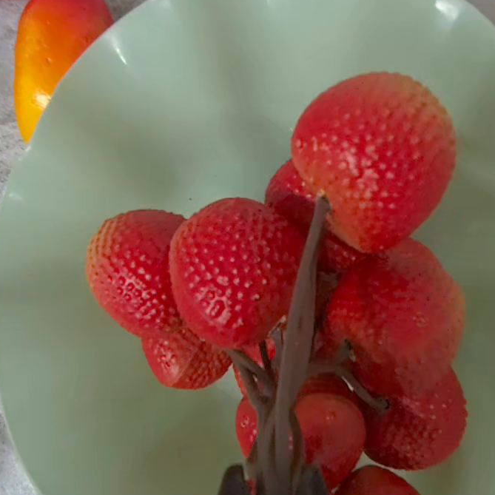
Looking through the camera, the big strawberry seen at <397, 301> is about 13 cm away.
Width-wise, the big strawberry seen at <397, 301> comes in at 4 cm.
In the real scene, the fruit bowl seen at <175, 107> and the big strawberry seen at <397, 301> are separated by 15 cm, point to point.
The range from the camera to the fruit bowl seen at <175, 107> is 24 cm.
